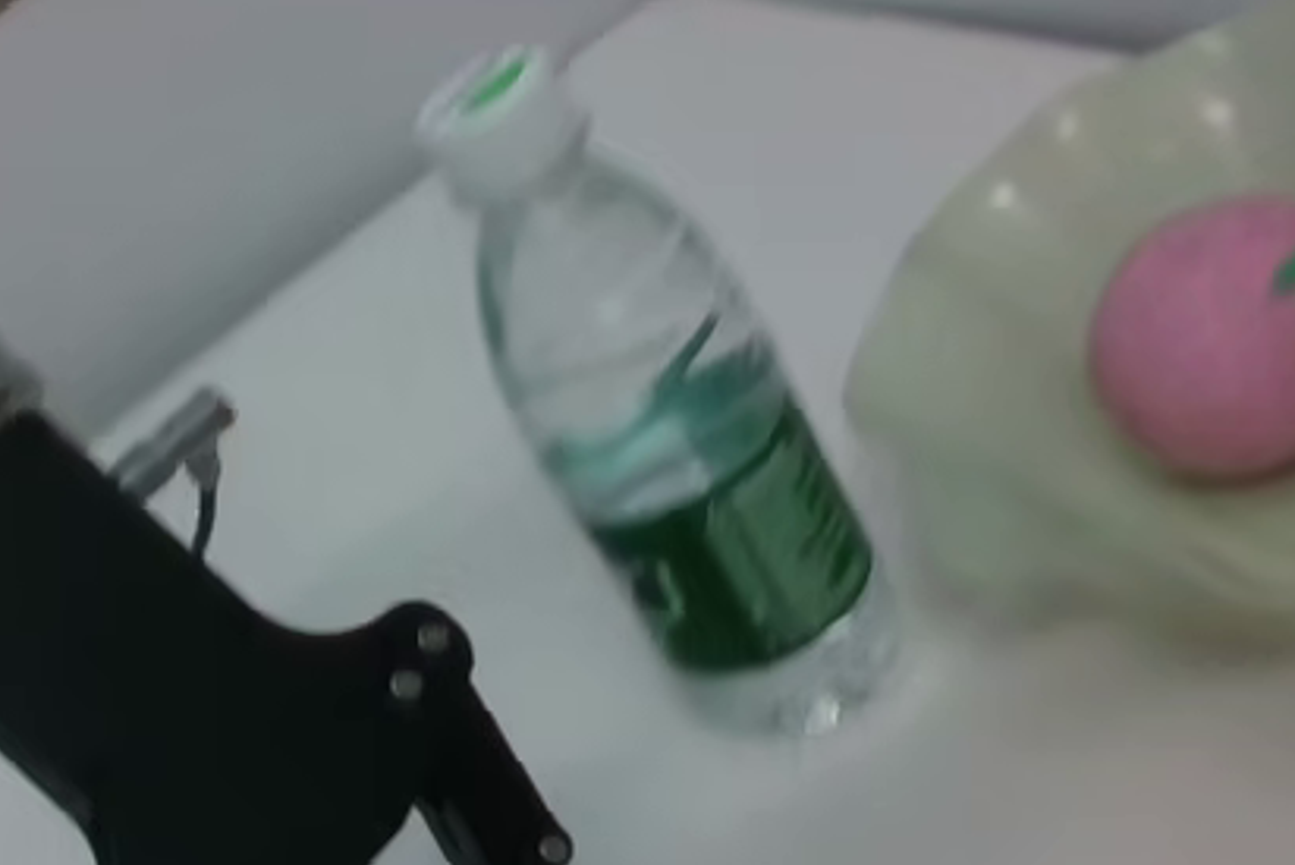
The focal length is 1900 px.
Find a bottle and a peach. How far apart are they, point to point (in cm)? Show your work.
Bottle: at (674, 429), depth ≈ 42.0 cm
Peach: at (1246, 334), depth ≈ 42.2 cm
Difference in the image plane ≈ 12.7 cm
Depth difference = 42.2 − 42.0 = 0.2 cm
Straight-line distance = √(difference in the image plane² + depth difference²) = √(12.7² + 0.2²) = 12.7 cm
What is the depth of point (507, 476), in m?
0.63
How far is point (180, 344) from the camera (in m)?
0.88
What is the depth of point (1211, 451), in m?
0.44
